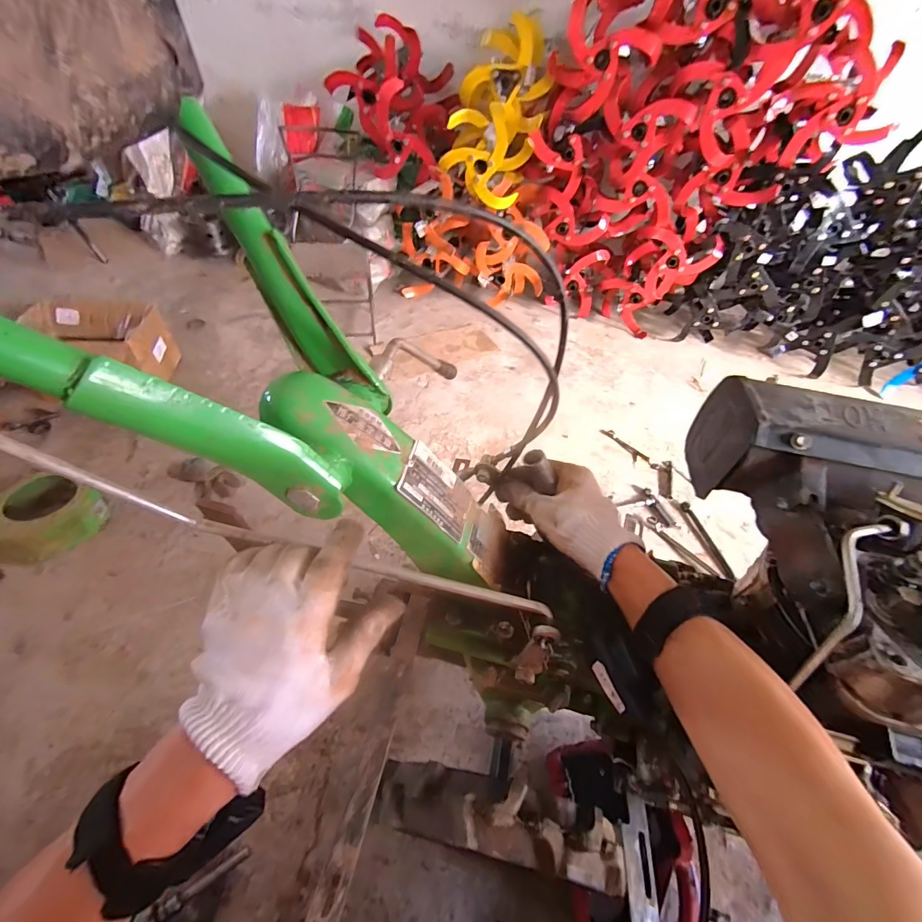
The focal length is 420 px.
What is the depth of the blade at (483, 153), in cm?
148.4
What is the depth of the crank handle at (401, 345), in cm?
46.1
